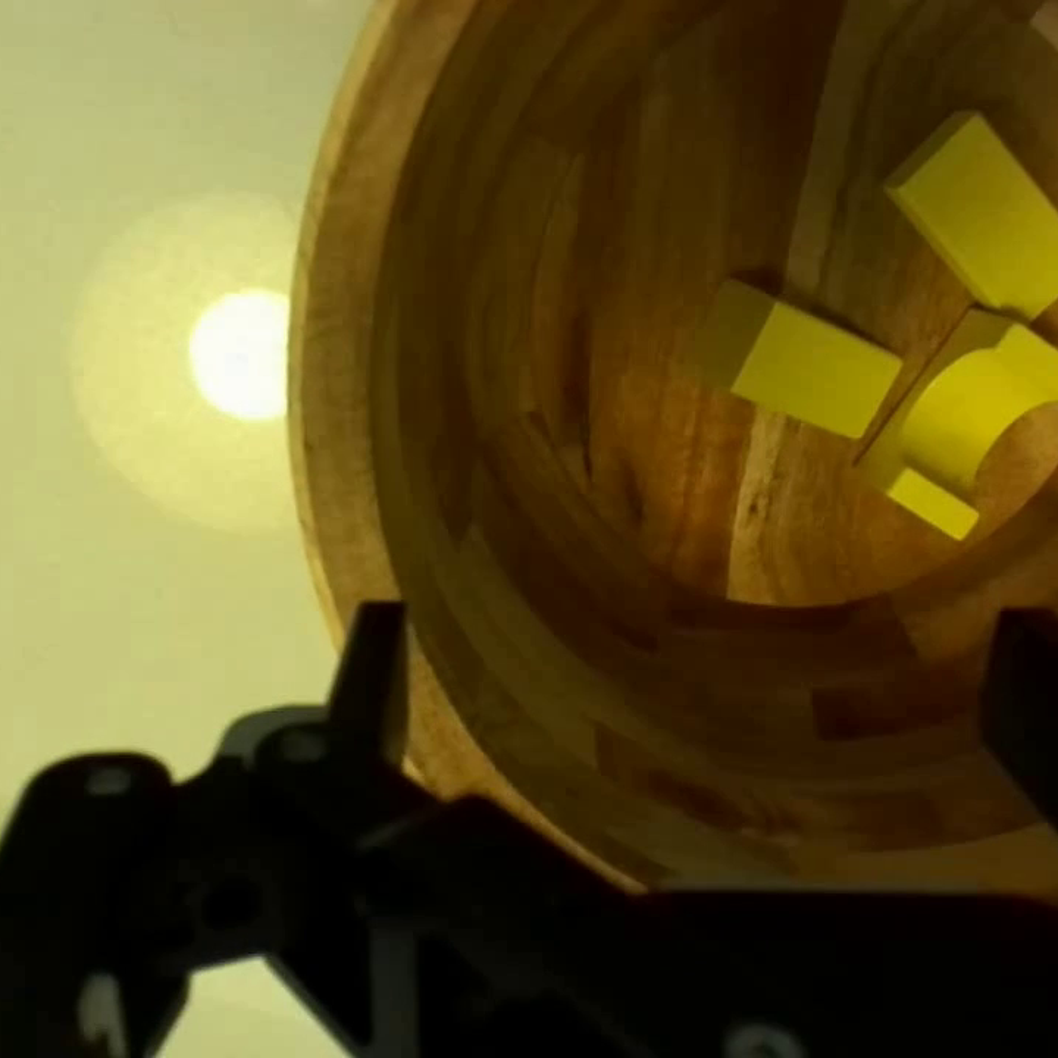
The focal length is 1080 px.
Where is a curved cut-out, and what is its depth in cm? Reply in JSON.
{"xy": [995, 376], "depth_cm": 32.3}
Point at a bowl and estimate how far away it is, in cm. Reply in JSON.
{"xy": [701, 626], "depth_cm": 35.3}
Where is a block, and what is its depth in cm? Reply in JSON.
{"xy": [989, 222], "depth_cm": 31.0}
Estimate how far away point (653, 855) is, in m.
0.27
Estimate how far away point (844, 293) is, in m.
0.33
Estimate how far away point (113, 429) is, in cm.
34.1
